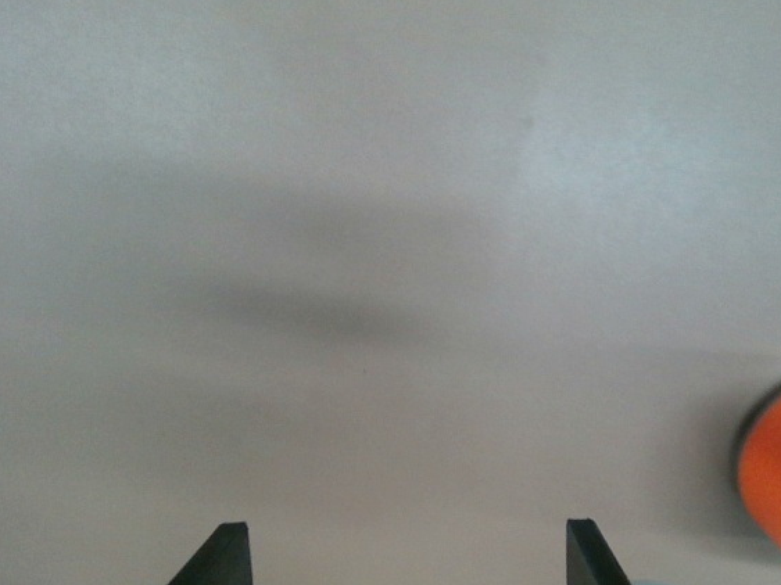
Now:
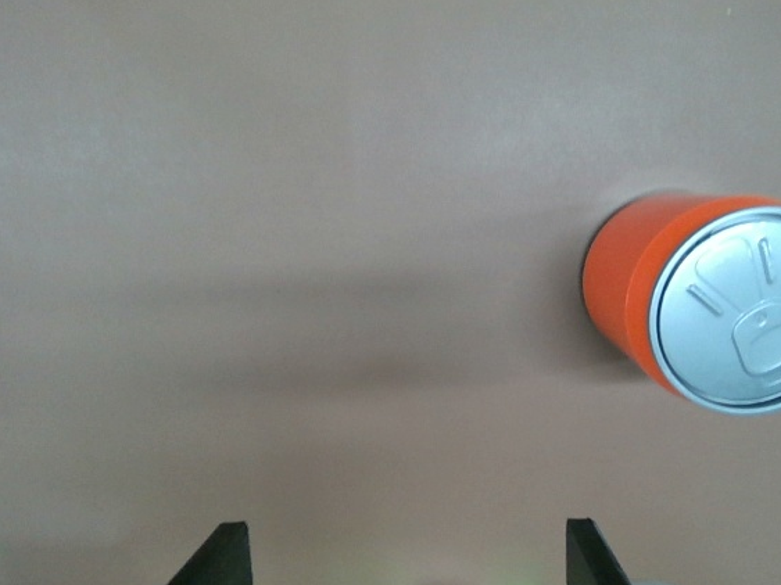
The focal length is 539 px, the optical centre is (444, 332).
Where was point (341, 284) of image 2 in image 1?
[446, 384]
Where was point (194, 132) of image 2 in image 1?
[307, 158]
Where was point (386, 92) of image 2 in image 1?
[569, 166]
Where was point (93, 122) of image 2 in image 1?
[176, 116]
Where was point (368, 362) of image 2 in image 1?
[453, 478]
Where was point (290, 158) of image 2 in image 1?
[423, 219]
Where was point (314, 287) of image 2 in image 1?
[411, 379]
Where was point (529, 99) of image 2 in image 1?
[745, 216]
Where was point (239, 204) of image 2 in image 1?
[342, 260]
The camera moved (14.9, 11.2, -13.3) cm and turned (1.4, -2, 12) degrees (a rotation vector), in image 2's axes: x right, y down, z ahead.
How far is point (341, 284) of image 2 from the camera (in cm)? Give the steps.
Same point in image 1: (446, 384)
Lens distortion: small
Corrected for the turn = (446, 384) rotated by (-1.4, 2, -12) degrees = (477, 394)
Shift in x = 477 - 341 = 136 px
Pixels from centre = 477 - 444 = 33 px
Depth = (focal length * move right - pixels from centre * move ahead) / shift = (539 * 14.9 - 33 * (-13.3)) / 136 = (8031.1 - (-438.9)) / 136 = 8470 / 136 = 62.3 cm
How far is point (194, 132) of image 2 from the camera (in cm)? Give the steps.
Same point in image 1: (307, 158)
Lens distortion: small
Corrected for the turn = (307, 158) rotated by (-1.4, 2, -12) degrees = (296, 204)
Shift in x = 296 - 194 = 102 px
Pixels from centre = 296 - 444 = -148 px
Depth = (focal length * move right - pixels from centre * move ahead) / shift = (539 * 14.9 - (-148) * (-13.3)) / 102 = (8031.1 - 1968.4) / 102 = 6062.7 / 102 = 59.4 cm
